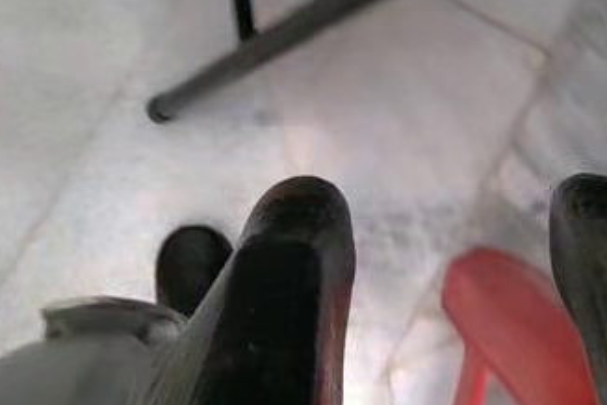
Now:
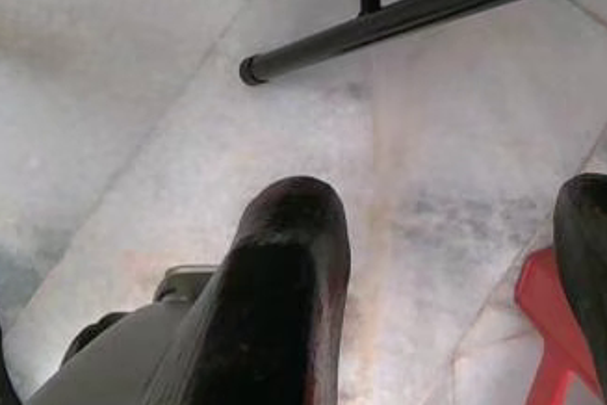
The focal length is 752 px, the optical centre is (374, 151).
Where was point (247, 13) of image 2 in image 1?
[150, 54]
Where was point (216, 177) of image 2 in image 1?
[135, 217]
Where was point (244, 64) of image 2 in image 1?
[149, 103]
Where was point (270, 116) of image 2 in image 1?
[182, 151]
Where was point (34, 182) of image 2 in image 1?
out of view
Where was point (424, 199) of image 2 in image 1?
hidden
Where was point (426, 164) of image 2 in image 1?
[340, 182]
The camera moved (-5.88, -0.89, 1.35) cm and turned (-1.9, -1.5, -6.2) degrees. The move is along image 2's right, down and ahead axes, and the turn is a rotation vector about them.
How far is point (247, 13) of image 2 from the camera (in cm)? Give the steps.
Match in image 1: (150, 54)
Lens distortion: small
Corrected for the turn = (150, 54) rotated by (1.9, 1.5, 6.2) degrees = (183, 7)
Parallax in x = 183 - 247 = -64 px
Pixels from centre = 183 - 374 = -191 px
Depth = (focal length * move right - pixels from centre * move ahead) / parallax = (752 * (-5.88) - (-191) * 1.35) / (-64) = (-4421.76 - (-257.85)) / (-64) = -4163.91 / (-64) = 65.1 cm
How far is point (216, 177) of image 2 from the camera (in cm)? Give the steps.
Match in image 1: (135, 217)
Lens distortion: small
Corrected for the turn = (135, 217) rotated by (1.9, 1.5, 6.2) degrees = (153, 167)
Parallax in x = 153 - 216 = -63 px
Pixels from centre = 153 - 374 = -221 px
Depth = (focal length * move right - pixels from centre * move ahead) / parallax = (752 * (-5.88) - (-221) * 1.35) / (-63) = (-4421.76 - (-298.35)) / (-63) = -4123.41 / (-63) = 65.5 cm
